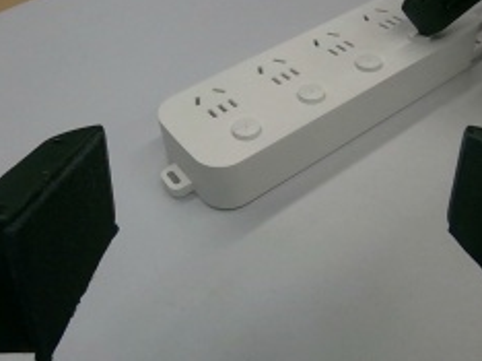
how long the power strip seen at (x=252, y=124) in real life
Answer in cm. roughly 21.3 centimetres
